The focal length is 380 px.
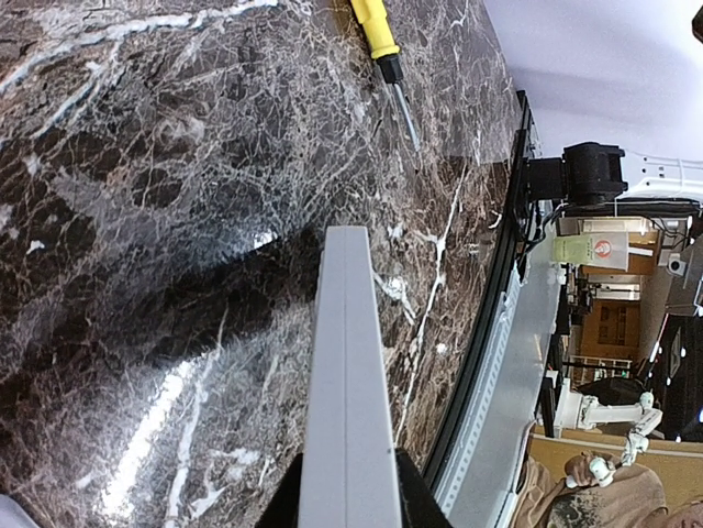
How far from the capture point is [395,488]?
0.217ft

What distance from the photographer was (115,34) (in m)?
0.10

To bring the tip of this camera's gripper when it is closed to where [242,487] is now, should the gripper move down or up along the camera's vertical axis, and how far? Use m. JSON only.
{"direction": "down", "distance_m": 0.048}

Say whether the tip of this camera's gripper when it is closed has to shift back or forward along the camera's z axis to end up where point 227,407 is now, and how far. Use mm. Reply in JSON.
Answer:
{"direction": "forward", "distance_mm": 53}

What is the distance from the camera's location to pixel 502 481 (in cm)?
54.4

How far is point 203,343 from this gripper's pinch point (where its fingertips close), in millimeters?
76

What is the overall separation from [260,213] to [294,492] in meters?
0.12

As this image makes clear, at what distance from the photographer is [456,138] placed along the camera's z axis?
1.059ft

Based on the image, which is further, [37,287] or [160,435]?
[160,435]

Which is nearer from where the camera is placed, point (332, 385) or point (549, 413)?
point (332, 385)

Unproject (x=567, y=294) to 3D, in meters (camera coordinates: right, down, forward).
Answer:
(2.149, 0.274, 3.157)

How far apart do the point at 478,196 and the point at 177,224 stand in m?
0.31

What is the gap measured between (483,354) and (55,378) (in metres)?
0.40

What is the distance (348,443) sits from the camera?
0.248ft

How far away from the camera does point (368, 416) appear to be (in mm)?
82

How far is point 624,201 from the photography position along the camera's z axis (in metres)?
0.65

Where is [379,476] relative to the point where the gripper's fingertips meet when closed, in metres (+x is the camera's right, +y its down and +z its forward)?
(0.005, -0.011, -0.024)

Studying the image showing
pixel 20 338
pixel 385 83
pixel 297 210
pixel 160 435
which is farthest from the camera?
pixel 385 83

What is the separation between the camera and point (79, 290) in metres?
0.10

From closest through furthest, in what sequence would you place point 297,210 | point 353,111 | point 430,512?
point 430,512
point 297,210
point 353,111

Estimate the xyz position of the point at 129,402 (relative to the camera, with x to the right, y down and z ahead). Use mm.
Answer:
(-75, 48, 113)

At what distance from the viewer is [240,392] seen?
0.15 m

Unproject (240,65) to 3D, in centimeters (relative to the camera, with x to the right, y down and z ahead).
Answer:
(-4.4, -8.7, 14.4)

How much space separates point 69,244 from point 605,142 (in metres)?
0.81

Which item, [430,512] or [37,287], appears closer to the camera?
[430,512]

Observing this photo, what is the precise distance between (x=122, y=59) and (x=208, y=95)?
0.127ft

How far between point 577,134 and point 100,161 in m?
0.77
